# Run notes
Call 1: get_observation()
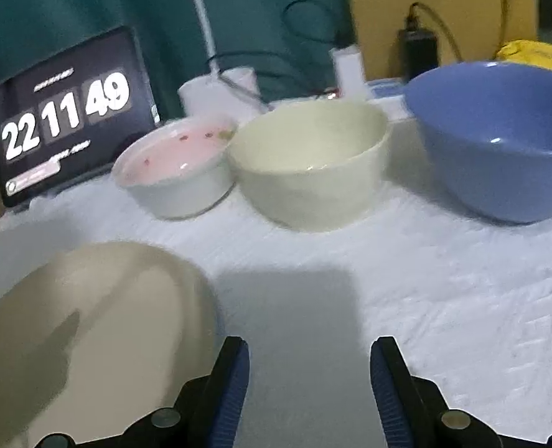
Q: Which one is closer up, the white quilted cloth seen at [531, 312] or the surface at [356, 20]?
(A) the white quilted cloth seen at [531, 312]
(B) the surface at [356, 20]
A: (A) the white quilted cloth seen at [531, 312]
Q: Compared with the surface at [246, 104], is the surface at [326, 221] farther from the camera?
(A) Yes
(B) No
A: (B) No
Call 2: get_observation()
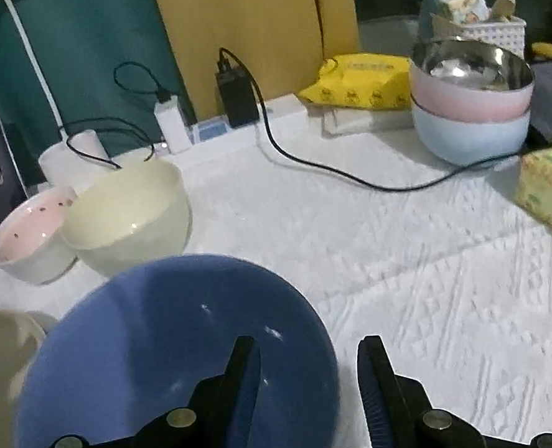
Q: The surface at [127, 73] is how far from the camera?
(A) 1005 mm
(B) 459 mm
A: (B) 459 mm
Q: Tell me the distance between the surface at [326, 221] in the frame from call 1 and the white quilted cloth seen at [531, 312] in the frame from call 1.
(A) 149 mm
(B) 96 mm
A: (A) 149 mm
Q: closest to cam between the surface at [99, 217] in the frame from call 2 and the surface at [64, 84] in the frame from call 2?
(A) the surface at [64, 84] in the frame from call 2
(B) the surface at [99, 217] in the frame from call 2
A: (B) the surface at [99, 217] in the frame from call 2
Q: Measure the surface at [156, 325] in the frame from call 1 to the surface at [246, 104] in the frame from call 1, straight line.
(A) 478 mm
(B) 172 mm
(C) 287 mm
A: (C) 287 mm
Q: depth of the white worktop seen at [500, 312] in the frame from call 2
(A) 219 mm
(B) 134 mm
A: (A) 219 mm
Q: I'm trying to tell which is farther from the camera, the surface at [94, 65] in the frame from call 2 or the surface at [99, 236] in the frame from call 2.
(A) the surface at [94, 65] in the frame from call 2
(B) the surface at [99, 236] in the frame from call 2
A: (A) the surface at [94, 65] in the frame from call 2
